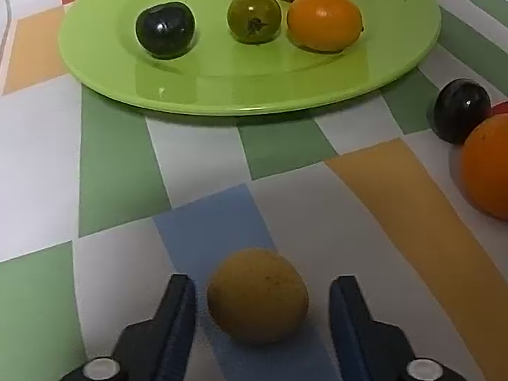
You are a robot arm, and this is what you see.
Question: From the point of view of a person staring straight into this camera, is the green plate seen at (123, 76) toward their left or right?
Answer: right

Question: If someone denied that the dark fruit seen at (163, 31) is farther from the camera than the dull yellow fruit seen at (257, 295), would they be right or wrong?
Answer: wrong

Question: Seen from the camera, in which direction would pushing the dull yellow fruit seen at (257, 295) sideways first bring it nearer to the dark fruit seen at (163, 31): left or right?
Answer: left

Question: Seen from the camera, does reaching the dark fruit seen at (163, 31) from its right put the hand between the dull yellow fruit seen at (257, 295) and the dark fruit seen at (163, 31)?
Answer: yes

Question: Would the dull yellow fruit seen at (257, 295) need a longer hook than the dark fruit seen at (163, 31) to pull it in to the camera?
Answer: no

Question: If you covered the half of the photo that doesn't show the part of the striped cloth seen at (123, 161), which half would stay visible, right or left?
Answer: left

